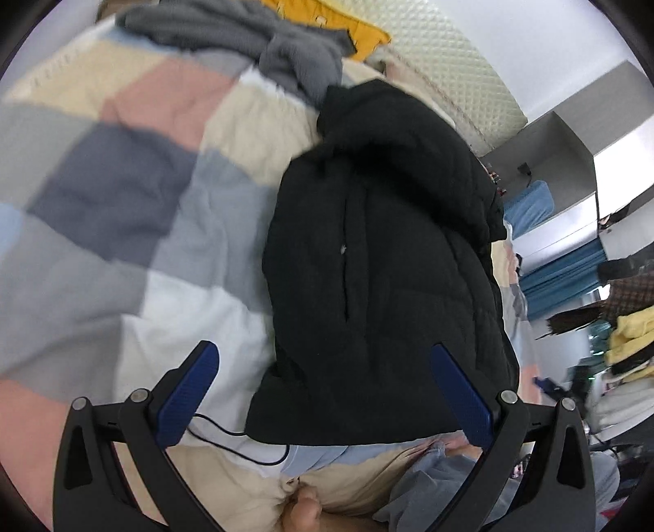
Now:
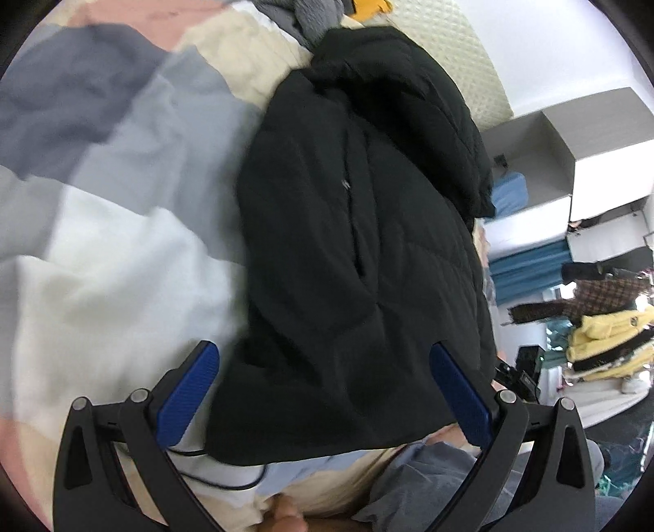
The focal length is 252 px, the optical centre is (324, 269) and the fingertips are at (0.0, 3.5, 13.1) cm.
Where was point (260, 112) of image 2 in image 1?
[276, 195]
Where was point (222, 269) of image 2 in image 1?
[258, 319]
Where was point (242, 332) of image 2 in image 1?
[273, 358]
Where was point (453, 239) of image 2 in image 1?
[446, 274]
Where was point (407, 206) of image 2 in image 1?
[400, 255]
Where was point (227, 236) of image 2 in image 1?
[260, 296]
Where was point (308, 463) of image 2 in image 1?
[324, 452]
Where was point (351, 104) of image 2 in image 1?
[352, 167]
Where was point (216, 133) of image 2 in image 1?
[245, 219]
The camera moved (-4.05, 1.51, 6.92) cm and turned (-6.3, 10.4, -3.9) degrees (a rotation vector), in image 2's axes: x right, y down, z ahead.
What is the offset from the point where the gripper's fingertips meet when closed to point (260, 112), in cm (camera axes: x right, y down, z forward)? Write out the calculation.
Match in image 1: (276, 195)
Lens distortion: too large to triangulate
Estimated depth ≈ 19.2 cm
Right of the camera ≈ -5.8 cm
Down from the camera ≈ -14.3 cm
From the fingertips = (right, down, depth) - fingertips = (-5.8, -14.3, 19.2) - (0.0, 3.5, 13.1) = (-5.8, -17.8, 6.1) cm
Between the fingers? no
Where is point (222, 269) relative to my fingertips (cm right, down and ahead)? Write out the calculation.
Match in image 1: (258, 319)
Lens distortion: too large to triangulate
Estimated depth ≈ 12.5 cm
Right of the camera ≈ -5.3 cm
Down from the camera ≈ 0.0 cm
From the fingertips = (right, down, depth) - fingertips = (-5.3, 0.0, 12.5) - (0.0, 3.5, 13.1) = (-5.3, -3.5, -0.6) cm
Between the fingers? no
